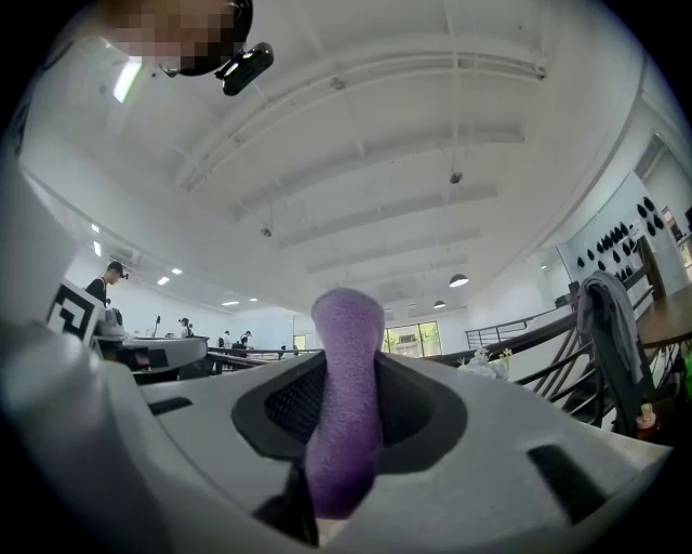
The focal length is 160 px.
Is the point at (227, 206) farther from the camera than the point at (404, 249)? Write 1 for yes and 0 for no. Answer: 0
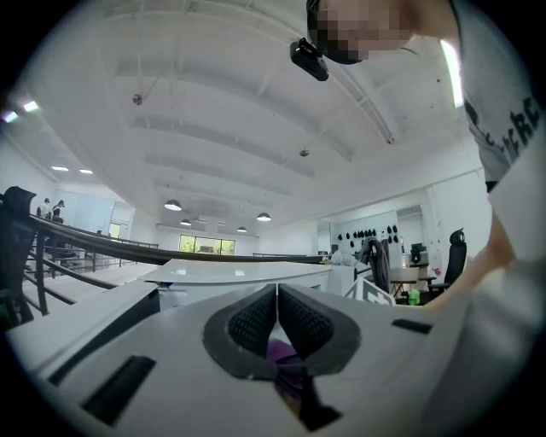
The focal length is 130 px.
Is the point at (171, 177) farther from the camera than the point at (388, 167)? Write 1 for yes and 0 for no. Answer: 1
